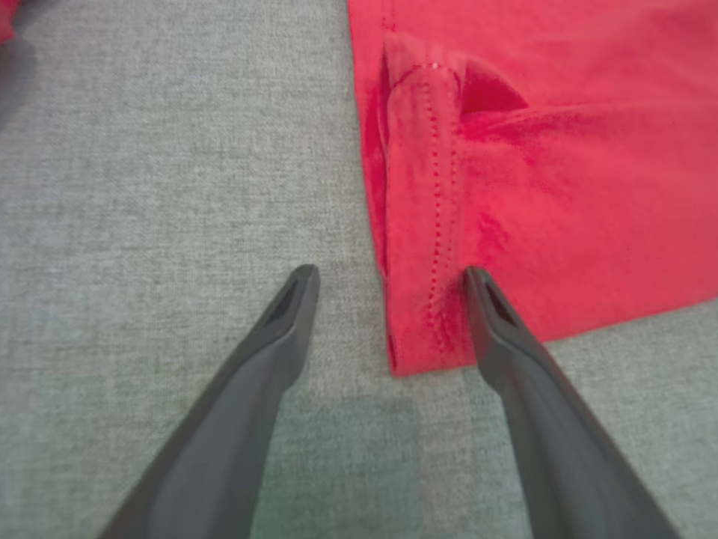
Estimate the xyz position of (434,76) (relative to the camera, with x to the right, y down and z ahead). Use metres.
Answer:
(0.019, -0.049, 0.089)

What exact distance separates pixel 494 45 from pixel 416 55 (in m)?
0.06

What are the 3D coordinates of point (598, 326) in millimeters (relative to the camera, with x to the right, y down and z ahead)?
(72, 17, 105)

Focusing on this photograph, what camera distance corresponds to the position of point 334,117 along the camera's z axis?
11.5cm

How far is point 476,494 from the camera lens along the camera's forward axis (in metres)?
0.09

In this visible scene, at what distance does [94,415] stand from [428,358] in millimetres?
81

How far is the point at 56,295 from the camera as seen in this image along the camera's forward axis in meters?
0.09

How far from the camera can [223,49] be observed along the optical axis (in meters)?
0.12

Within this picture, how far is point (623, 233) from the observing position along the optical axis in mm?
109

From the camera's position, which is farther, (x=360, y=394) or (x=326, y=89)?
(x=326, y=89)

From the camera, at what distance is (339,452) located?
9.0 cm

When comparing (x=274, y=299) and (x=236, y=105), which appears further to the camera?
(x=236, y=105)

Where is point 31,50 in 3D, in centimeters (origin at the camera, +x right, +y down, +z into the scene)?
(-10.3, -6.9, 11.3)

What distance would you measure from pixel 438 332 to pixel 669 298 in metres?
0.08

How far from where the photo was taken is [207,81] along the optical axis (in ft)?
0.38

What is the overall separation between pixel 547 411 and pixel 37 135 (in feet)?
0.48

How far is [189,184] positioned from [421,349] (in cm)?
7.9

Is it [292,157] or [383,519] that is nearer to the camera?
[383,519]

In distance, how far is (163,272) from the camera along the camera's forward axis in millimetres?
97

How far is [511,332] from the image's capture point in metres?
0.08

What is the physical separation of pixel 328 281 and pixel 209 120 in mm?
62
